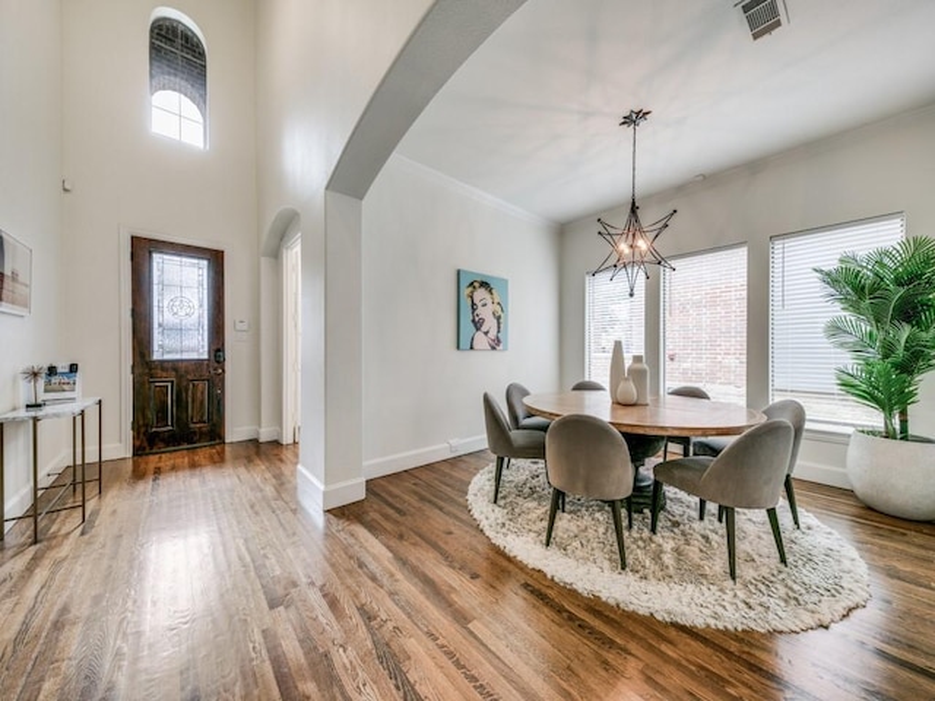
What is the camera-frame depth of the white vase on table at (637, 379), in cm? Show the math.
Opposite edges: (637, 354), (637, 404)
Actual size across the line of sight ~ 37.8 cm
Size in the image = 404 - 354 = 50 px
Focal length ~ 370 px
Distance from the camera = focal length * actual size / size in the image = 370 * 37.8 / 50 = 279.7 cm
